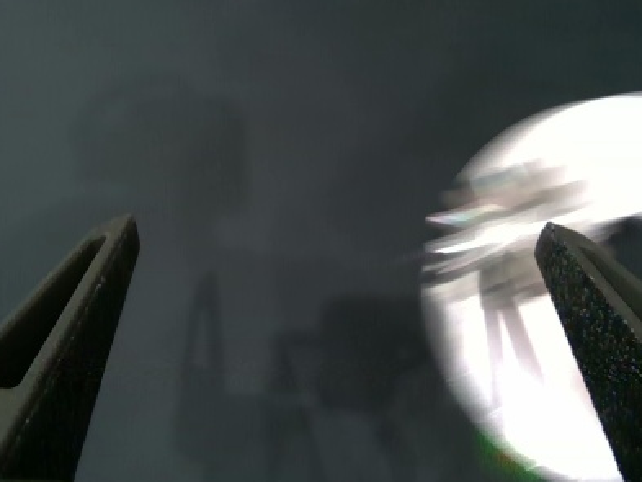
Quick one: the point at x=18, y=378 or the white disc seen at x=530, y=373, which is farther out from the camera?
The farther one is the white disc seen at x=530, y=373.
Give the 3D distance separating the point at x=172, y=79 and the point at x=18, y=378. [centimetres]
I get 15 centimetres.
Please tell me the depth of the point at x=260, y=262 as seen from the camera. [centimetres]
Close to 19 centimetres.
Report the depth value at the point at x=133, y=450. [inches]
7 inches or so.
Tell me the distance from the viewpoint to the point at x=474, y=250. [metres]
That's 0.19 metres.
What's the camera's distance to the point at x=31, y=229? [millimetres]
About 194 millimetres.
